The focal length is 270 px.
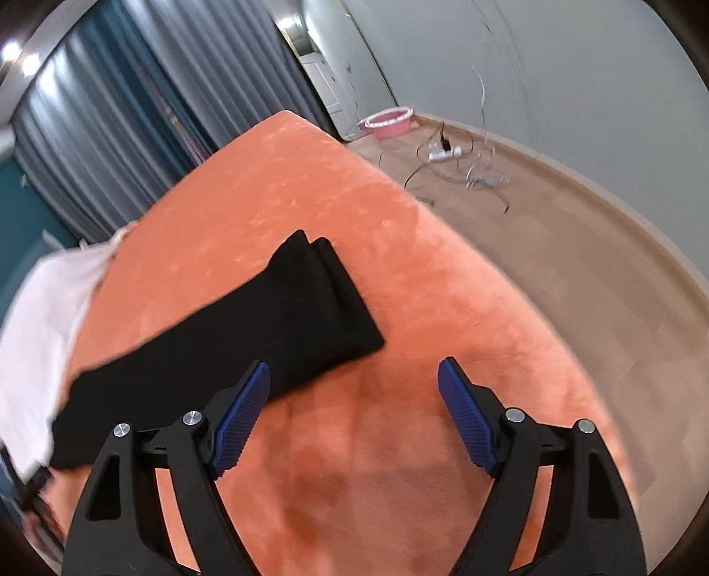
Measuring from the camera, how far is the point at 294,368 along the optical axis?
0.554ft

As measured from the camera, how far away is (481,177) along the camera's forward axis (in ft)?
3.479

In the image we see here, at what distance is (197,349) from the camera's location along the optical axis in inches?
8.97

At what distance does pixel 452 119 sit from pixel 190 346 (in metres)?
1.624

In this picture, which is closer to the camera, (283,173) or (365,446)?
(365,446)

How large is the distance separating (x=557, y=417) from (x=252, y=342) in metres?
0.210

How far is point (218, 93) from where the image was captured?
1375mm

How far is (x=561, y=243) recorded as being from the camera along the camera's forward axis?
724 millimetres

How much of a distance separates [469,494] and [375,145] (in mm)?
1892

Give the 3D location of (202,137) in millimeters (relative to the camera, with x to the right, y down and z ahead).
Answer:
(-1084, -1071, 1540)

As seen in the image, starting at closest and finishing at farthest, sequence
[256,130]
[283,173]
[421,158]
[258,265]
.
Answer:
[258,265], [283,173], [256,130], [421,158]

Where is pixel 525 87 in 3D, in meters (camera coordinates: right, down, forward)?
(0.650, -0.750, 0.664)

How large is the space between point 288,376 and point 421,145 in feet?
5.293

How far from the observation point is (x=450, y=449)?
0.109 metres

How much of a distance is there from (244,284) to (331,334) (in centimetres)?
13.2

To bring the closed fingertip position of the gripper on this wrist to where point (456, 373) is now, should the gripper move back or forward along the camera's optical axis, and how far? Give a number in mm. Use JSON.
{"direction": "back", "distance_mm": 33}

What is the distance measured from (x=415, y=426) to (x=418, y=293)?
3.34 inches

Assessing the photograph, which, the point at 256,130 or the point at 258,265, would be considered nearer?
the point at 258,265

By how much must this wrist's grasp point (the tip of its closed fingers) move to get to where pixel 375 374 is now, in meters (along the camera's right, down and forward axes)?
(0.012, 0.014, 0.022)

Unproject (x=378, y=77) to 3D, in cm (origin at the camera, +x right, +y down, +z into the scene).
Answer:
(19.1, -157.6, 162.2)

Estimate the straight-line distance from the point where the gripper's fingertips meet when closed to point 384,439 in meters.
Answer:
0.046

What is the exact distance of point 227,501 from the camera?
0.124 meters

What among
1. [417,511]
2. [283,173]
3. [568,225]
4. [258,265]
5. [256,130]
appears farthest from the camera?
[256,130]

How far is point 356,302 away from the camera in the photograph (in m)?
0.181

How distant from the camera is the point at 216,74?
127.5cm

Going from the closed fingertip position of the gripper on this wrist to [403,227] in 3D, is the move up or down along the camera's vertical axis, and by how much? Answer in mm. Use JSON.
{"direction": "up", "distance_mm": 85}
